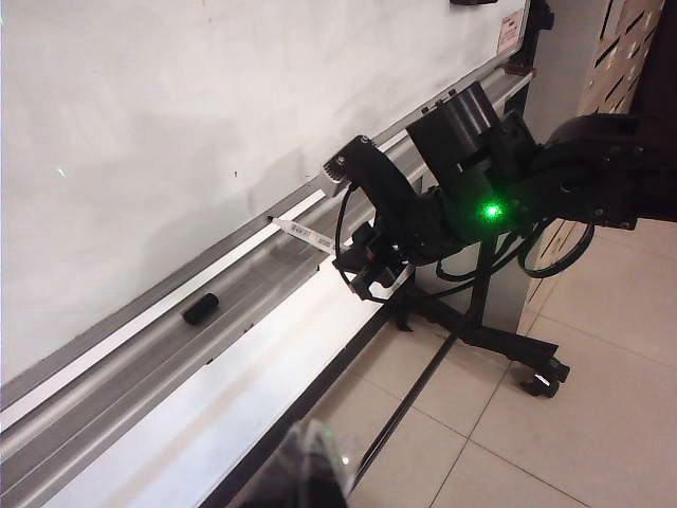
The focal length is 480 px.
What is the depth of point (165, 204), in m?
0.41
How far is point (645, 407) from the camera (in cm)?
143.2
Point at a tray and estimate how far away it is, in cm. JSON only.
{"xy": [160, 350], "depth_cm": 42.1}
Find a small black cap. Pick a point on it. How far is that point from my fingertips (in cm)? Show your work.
Where the fingertips would meet: at (300, 447), depth: about 9.5 cm
Small black cap: at (199, 307), depth: about 44.9 cm
Forward = object depth - fingertip depth = 44.9 - 9.5 = 35.4 cm
Right of the fingertips: about -12.9 cm
Down from the fingertips: about 1.1 cm
Straight-line distance = sqrt(forward^2 + right^2 + down^2) = sqrt(35.4^2 + (-12.9)^2 + 1.1^2) = 37.7 cm
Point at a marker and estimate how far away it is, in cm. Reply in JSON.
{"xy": [308, 234], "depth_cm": 51.4}
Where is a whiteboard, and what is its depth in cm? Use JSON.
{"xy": [191, 118], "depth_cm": 39.4}
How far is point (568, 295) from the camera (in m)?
1.81
